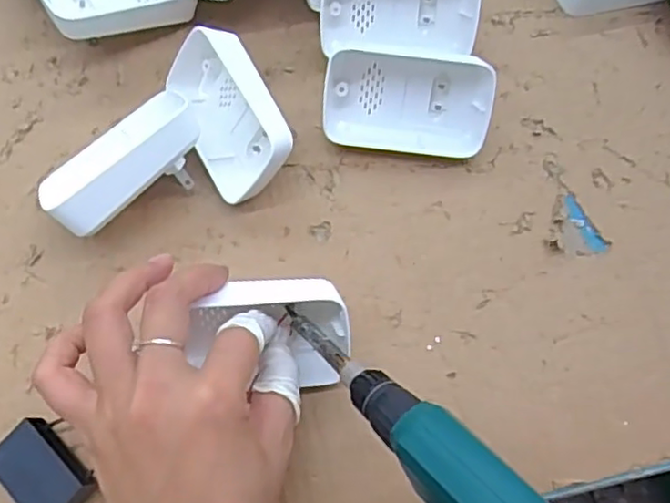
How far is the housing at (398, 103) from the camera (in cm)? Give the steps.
Opposite edges: (323, 99), (492, 109)
Physical size ≈ 10.2 cm
Size in pixels = √((492 − 323)² + (109 − 99)²) = 169 px
Focal length ≈ 640 px
Depth = focal length × physical size ÷ size in pixels = 640 × 10.2 ÷ 169 = 38.6 cm
